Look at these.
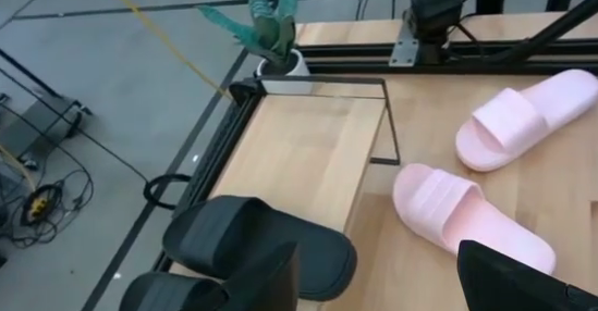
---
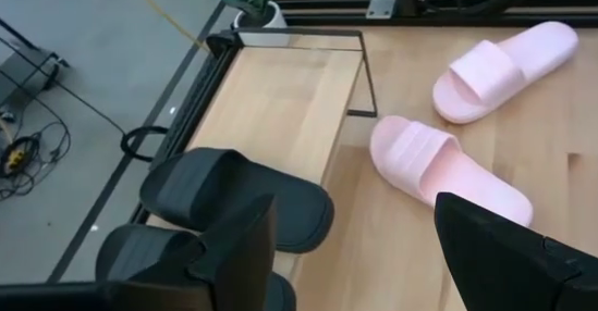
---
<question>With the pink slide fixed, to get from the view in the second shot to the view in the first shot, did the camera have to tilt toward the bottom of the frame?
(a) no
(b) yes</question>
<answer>(a) no</answer>
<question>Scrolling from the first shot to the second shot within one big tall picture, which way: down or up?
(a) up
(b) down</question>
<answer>(b) down</answer>
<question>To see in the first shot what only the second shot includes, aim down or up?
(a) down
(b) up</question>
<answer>(a) down</answer>
